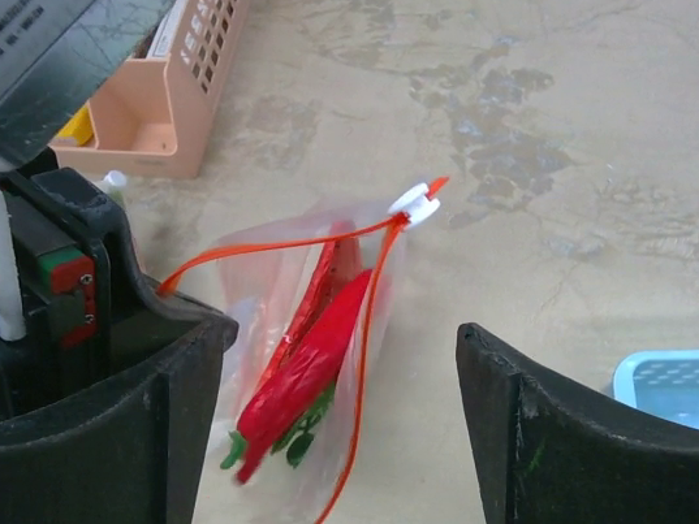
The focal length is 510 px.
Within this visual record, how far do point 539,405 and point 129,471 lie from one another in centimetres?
7.2

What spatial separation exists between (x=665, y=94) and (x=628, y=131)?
0.049 meters

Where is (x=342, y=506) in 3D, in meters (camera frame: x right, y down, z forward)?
(-0.005, 0.175, 0.357)

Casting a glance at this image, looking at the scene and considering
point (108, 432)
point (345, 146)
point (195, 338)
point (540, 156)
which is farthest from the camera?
point (345, 146)

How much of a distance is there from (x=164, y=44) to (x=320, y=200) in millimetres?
226

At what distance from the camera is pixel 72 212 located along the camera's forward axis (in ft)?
0.328

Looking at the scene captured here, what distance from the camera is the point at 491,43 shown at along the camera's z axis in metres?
0.486

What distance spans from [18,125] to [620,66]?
19.55 inches

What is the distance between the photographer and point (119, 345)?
139mm

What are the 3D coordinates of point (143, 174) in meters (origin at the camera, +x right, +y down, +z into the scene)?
(-0.198, -0.084, 0.492)

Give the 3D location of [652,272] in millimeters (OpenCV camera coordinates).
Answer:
(227, 8, 382)

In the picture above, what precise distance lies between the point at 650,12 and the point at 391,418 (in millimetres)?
429

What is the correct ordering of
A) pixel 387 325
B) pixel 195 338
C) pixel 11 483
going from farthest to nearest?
pixel 387 325
pixel 195 338
pixel 11 483

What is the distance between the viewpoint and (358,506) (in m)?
0.355

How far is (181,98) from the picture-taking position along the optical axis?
45.0 centimetres

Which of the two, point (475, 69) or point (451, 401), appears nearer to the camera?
point (451, 401)

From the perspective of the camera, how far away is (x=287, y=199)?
1.512ft

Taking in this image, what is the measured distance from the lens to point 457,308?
39.7cm

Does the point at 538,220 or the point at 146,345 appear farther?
the point at 538,220

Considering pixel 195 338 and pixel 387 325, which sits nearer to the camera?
pixel 195 338

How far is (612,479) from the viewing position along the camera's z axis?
0.065 metres

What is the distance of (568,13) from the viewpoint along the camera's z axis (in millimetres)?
485

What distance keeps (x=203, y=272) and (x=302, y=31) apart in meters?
0.274
